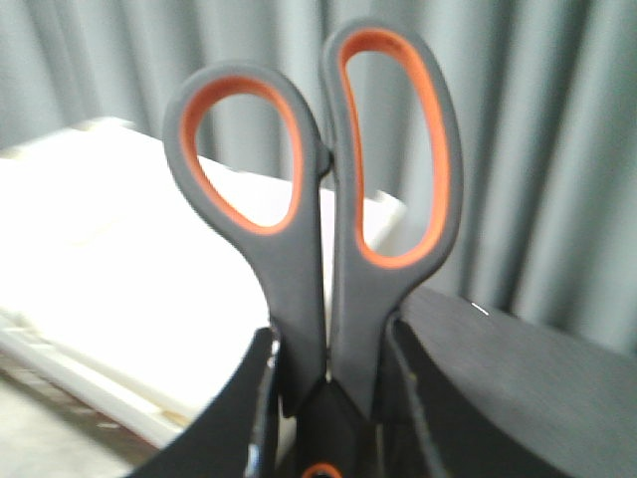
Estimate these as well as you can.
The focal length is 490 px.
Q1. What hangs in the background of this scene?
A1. Grey, curtain-like vertical folds

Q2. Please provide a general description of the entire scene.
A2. A pair of dark grey scissors with orange-lined handles is held upright, with the handles at the top, near dark gripper fingers at the bottom of the view. Behind it are a blurred, large white object and a dark grey surface. Grey vertical folds resembling a curtain fill the background.

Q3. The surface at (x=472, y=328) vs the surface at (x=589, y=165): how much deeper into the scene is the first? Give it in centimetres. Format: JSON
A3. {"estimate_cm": 15.6}

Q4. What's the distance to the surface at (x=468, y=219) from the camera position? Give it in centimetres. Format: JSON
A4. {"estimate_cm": 62.0}

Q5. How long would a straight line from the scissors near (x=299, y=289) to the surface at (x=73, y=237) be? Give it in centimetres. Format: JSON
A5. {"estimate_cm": 30.6}

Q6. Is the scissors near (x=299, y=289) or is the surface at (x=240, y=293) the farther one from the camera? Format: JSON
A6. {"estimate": "surface at (x=240, y=293)"}

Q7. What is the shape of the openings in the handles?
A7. The openings are elongated, rounded loops, one of which is longer than the other.

